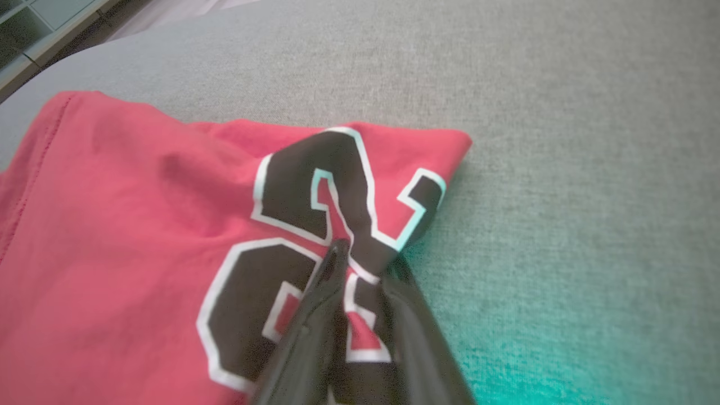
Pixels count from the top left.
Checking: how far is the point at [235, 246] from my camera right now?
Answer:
82 millimeters from the camera.
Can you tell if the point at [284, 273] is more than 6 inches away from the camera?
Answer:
no
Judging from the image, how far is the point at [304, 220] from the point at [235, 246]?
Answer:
Around 23 millimeters.
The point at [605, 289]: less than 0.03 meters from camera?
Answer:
no
